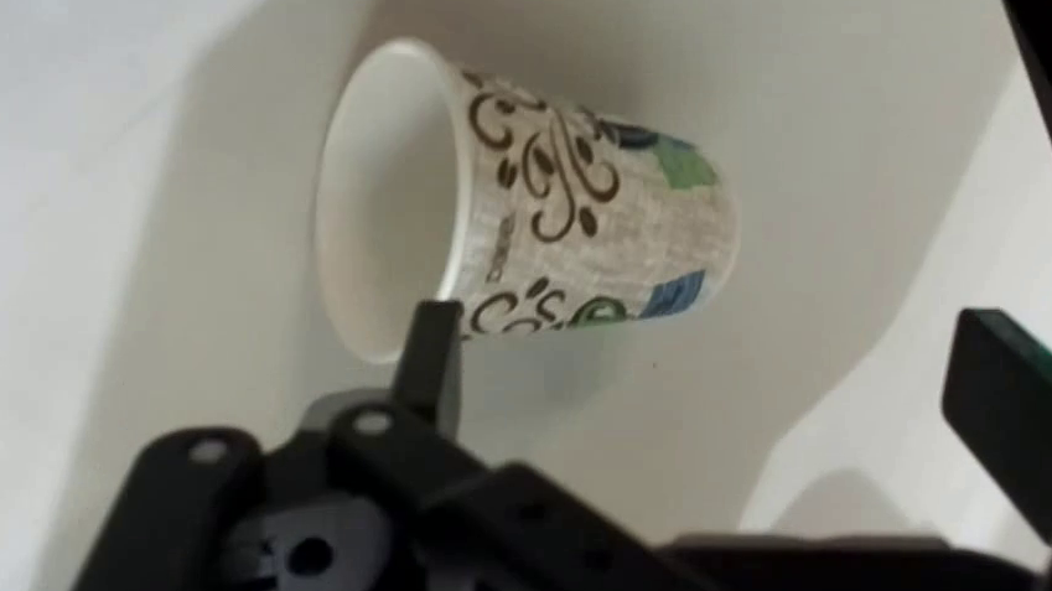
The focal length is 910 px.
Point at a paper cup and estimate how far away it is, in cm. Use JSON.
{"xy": [516, 206], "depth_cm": 22.7}
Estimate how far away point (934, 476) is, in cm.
47.8
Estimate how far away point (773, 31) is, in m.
0.348
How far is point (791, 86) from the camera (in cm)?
36.0
